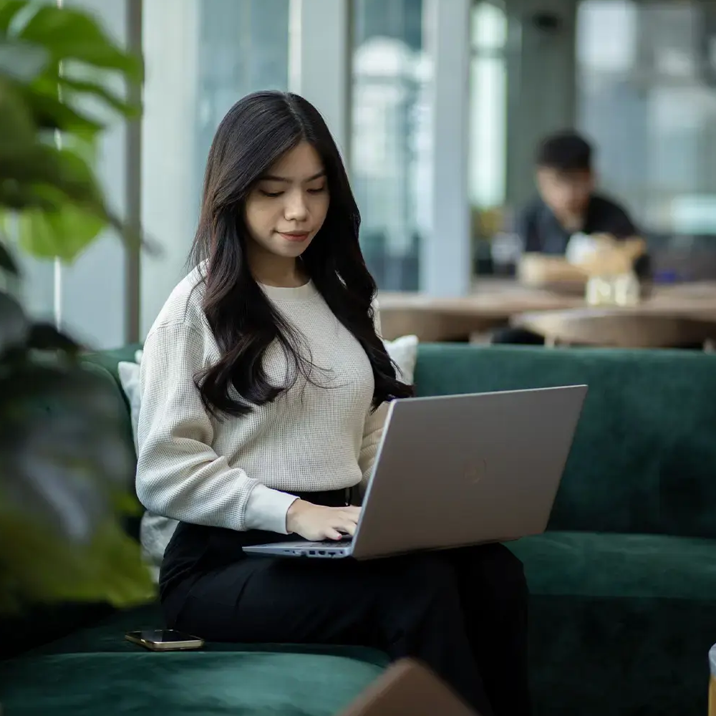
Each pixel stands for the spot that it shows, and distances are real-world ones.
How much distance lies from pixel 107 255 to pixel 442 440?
2377 millimetres

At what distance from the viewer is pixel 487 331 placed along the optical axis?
9.17 meters

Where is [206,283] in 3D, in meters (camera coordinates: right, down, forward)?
(-0.25, -0.12, 4.06)

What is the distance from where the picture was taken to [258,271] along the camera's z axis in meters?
4.27

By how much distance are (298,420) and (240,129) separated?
0.51m

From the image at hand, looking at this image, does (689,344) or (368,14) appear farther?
(368,14)

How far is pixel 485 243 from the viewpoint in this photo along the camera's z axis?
18637 millimetres

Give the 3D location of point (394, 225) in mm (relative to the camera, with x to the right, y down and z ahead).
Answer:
(201, -721, 13158)

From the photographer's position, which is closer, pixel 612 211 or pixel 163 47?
pixel 163 47

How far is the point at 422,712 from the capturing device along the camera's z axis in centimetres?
183

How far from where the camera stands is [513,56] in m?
21.1

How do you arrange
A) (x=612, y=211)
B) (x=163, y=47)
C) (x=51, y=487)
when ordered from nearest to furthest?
(x=51, y=487) → (x=163, y=47) → (x=612, y=211)

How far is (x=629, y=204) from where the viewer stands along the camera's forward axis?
20.9 metres

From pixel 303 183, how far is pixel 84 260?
1695 mm

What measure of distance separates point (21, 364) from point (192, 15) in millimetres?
5503

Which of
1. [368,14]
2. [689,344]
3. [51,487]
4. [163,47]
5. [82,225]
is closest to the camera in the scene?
[51,487]

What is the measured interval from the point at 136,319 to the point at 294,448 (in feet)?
6.46

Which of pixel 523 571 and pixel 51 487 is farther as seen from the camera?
pixel 523 571

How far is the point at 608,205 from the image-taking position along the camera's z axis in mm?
10270

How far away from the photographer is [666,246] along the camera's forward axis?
20.5m

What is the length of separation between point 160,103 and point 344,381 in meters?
2.76

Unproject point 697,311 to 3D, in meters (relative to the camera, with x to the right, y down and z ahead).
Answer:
(1.20, -0.16, 8.52)

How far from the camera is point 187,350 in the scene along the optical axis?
391 cm
